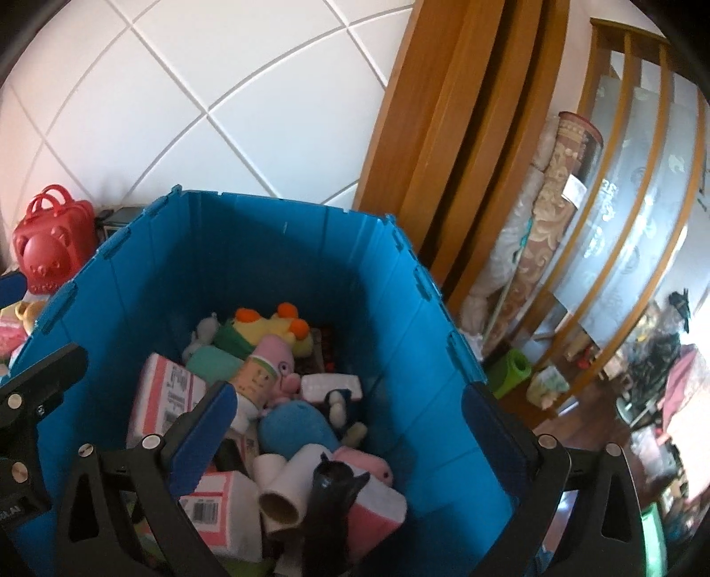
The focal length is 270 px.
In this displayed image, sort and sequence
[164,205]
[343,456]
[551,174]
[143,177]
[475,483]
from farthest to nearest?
[551,174] > [143,177] > [164,205] > [343,456] > [475,483]

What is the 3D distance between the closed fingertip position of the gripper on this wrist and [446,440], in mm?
144

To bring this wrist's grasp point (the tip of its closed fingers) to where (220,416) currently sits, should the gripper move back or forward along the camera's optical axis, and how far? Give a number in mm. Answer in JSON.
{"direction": "back", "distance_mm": 38}

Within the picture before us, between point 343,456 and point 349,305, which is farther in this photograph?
point 349,305

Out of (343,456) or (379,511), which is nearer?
(379,511)

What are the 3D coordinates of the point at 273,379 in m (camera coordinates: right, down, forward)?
(-0.097, 0.100, 0.333)

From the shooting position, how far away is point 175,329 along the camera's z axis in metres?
0.403

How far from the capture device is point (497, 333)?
40.34 inches

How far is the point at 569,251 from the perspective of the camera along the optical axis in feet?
2.812

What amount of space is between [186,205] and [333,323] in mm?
383

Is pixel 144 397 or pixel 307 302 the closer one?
pixel 144 397

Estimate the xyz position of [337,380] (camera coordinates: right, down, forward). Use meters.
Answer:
(-0.017, 0.113, 0.385)

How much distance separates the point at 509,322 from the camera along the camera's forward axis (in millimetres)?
987

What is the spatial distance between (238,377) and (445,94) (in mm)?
713

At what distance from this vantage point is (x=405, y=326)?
1.067 ft

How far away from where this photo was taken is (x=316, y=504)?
17.9 cm

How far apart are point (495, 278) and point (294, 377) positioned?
773 mm

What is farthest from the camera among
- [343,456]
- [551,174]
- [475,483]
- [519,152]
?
[551,174]

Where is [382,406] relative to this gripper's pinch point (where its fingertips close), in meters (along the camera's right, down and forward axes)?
(0.042, 0.099, 0.206)

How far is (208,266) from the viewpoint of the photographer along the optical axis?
0.479 meters

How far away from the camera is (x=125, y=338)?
0.831 feet

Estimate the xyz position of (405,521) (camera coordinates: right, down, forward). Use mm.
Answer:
(58, 229, 213)

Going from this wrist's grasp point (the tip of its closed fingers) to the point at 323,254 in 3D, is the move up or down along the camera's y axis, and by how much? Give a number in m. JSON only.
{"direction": "up", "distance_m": 0.124}

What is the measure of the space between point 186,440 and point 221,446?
23.6 cm

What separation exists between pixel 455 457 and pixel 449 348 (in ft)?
0.328

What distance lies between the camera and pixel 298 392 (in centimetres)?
38.1

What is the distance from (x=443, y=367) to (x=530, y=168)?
2.680 feet
